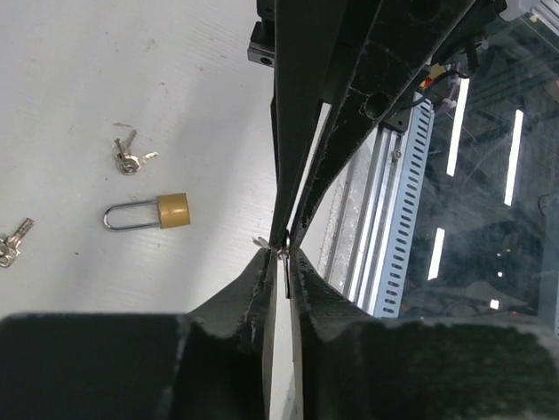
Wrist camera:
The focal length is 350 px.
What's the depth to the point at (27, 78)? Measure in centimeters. 28.9cm
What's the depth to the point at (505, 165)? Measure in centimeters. 54.5cm
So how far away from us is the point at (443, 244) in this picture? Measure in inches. 18.5in
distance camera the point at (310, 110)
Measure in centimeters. 12.0cm
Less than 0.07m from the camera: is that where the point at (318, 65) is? nope
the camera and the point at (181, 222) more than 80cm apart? nope
